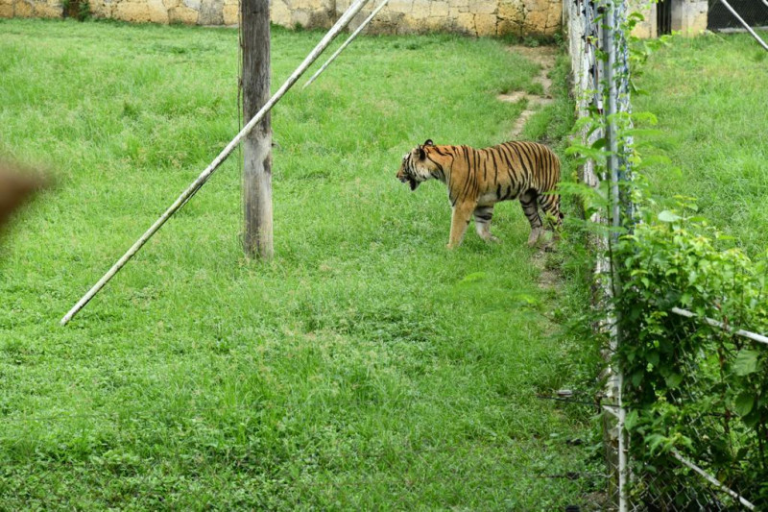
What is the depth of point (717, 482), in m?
7.422
